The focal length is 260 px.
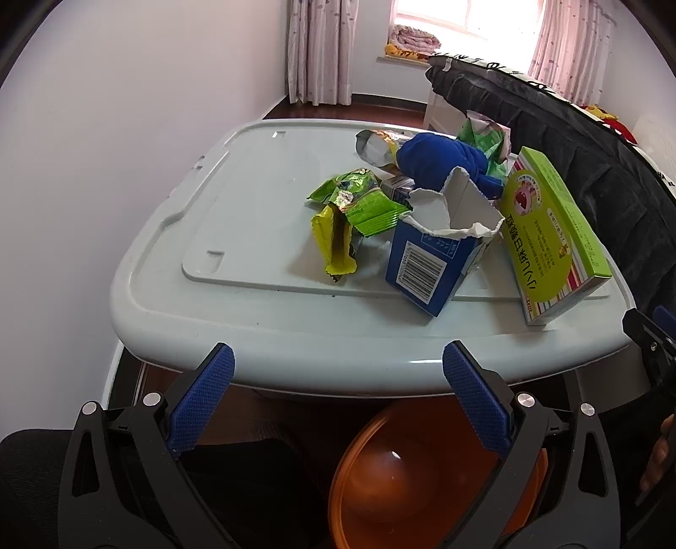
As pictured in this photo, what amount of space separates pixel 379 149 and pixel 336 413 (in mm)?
434

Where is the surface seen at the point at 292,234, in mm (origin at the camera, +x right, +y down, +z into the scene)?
(-43, -37, 226)

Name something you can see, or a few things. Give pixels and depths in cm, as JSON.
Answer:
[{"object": "orange basin", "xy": [423, 486], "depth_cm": 27.3}, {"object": "green box", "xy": [554, 237], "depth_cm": 14.6}]

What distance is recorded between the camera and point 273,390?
153 millimetres

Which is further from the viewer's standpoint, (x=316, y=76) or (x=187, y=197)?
(x=316, y=76)

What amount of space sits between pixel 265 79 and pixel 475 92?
3.644 feet

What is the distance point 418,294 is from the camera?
0.17 m

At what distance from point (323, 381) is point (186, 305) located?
0.12 m

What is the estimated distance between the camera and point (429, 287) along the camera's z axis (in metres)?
0.16

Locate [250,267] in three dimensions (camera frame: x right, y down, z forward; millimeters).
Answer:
(-71, -6, 197)

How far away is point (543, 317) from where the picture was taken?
163 millimetres

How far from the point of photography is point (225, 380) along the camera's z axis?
3.77 inches

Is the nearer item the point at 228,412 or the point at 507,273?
the point at 507,273

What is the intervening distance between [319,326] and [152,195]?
59.3 centimetres

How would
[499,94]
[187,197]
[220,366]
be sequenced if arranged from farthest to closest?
[499,94] > [187,197] > [220,366]

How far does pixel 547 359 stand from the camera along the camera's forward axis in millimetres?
156

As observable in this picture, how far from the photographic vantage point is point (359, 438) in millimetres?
193

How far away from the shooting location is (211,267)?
194 mm
